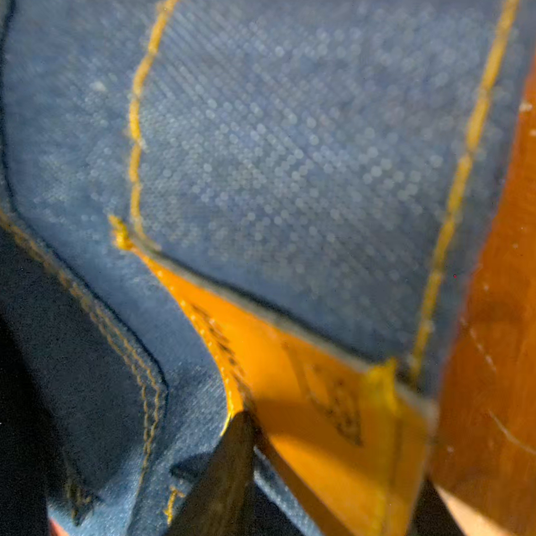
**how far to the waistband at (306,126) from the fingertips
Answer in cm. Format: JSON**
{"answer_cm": 7}

